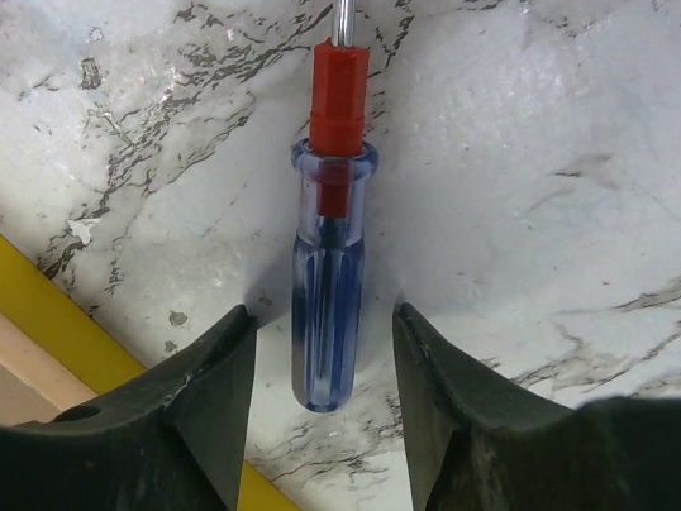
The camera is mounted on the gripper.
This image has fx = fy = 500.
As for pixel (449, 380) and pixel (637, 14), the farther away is pixel (637, 14).
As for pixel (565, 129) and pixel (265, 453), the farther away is pixel (265, 453).
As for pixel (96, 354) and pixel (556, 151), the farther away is pixel (96, 354).
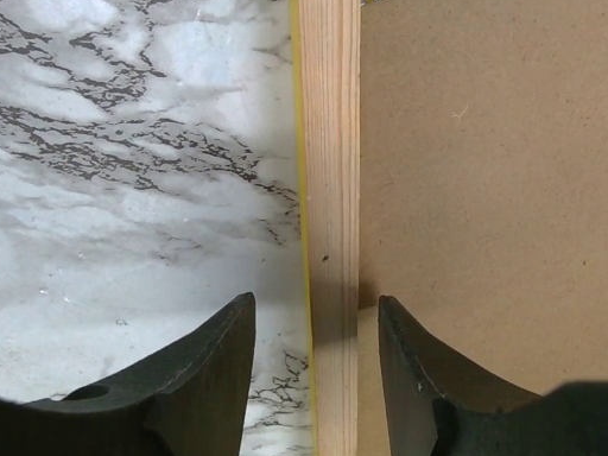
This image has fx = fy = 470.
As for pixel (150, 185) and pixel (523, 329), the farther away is pixel (523, 329).
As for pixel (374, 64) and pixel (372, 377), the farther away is pixel (372, 377).
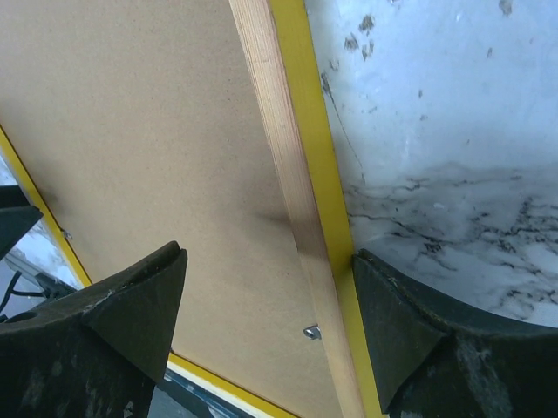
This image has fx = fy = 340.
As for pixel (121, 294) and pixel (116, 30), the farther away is pixel (116, 30).
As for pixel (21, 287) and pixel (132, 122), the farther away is pixel (21, 287).
